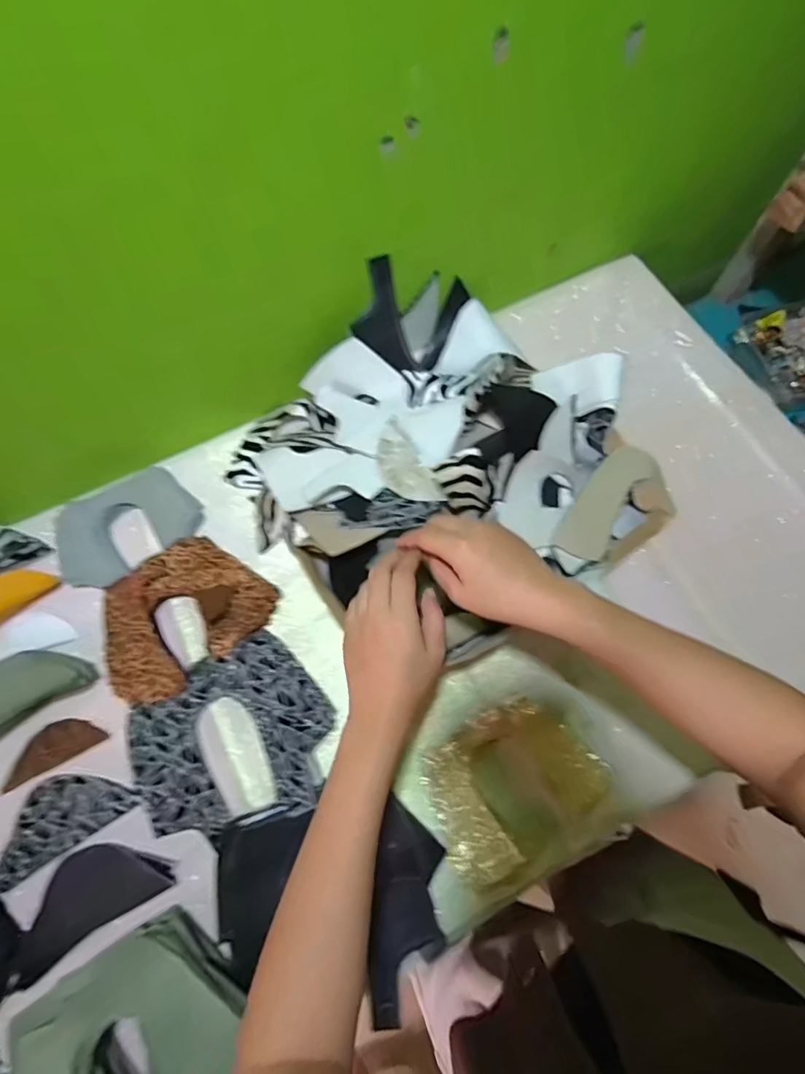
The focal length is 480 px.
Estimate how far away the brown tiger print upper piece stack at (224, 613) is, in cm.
52.8
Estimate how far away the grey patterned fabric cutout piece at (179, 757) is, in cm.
48.7
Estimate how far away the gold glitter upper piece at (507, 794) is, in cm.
48.1
